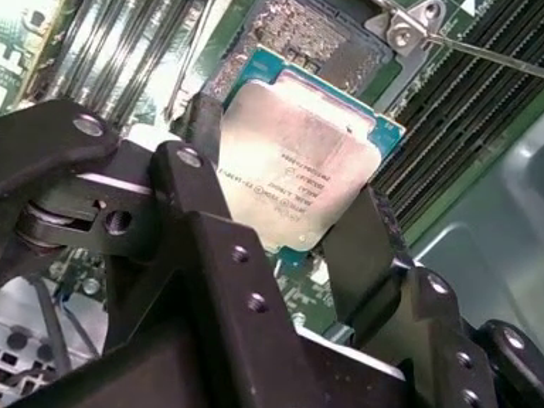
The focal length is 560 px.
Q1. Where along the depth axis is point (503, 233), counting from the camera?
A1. About 21.5 cm

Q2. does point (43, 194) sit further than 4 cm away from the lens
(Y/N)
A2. Y

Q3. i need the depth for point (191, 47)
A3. About 20.2 cm

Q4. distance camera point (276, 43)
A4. About 20.3 cm

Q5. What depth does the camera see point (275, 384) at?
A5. About 6.9 cm

